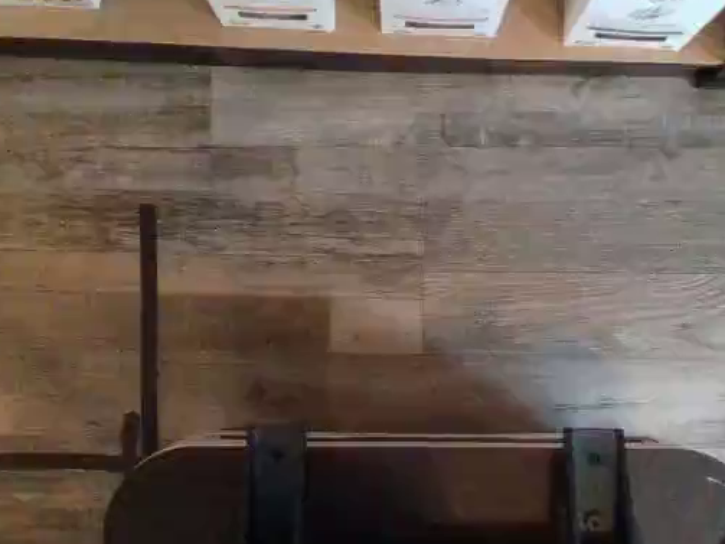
[request] From the camera's point of view, is the point at 637,259 more than 70in away?
[reply] No
[request] Does the gap between the lens and the point at 642,520 exceed 20in?
[reply] Yes
[request] Could you estimate how far the point at 216,22 is from the camera?
[reply] 36.9in
[request] Is the point at 167,387 less than 70in from the camera?
[reply] Yes
[request] Camera-to-point at 317,101 range?
[reply] 39.6in
[request] Find the distance between the point at 503,218 and the camera.
[reply] 39.1in
